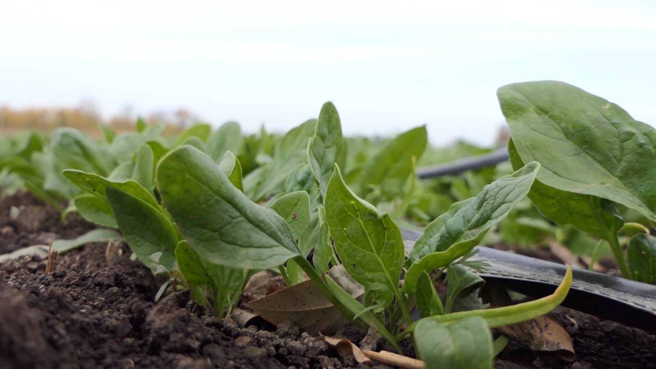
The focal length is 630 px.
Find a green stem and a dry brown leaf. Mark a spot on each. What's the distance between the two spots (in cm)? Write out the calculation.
Green stem: at (323, 287), depth ≈ 35.0 cm
Dry brown leaf: at (305, 306), depth ≈ 37.7 cm
Difference across the image ≈ 1.9 cm
Depth difference = 37.7 - 35.0 = 2.7 cm
Distance = √(difference across the image² + depth difference²) = √(1.9² + 2.7²) = 3.3 cm
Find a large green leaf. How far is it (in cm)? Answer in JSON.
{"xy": [221, 214], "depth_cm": 30.7}
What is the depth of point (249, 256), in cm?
31.3
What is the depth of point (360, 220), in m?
0.333
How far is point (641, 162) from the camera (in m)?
0.397
